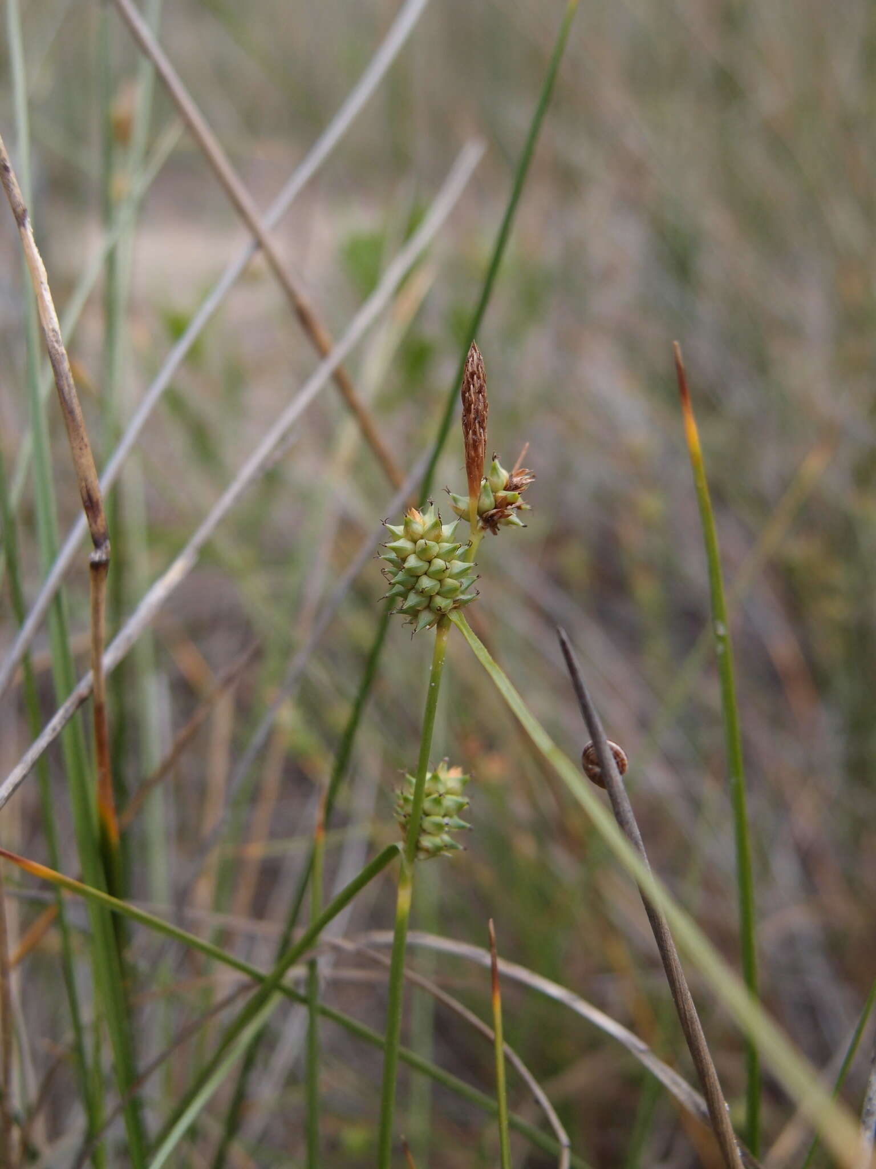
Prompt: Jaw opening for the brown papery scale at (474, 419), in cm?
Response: Close to 0.2 cm.

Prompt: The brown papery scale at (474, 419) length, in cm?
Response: Looks like 1.3 cm.

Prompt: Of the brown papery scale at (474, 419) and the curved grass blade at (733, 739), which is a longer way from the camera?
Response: The curved grass blade, it's more distant.

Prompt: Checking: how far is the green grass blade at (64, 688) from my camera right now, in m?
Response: 0.142 m.

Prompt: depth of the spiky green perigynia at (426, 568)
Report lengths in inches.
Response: Approximately 3.8 in.

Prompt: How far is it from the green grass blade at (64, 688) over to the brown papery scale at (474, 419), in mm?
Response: 69 mm or so.

